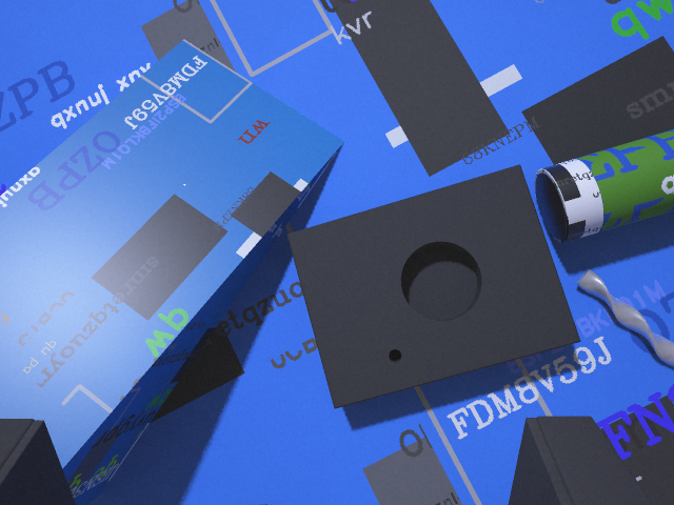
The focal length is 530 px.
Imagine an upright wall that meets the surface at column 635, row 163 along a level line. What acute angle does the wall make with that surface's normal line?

approximately 18°

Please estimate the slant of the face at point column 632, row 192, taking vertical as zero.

approximately 71°

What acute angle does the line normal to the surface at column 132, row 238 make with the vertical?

approximately 21°

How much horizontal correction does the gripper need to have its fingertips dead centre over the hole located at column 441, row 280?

approximately 4.8cm

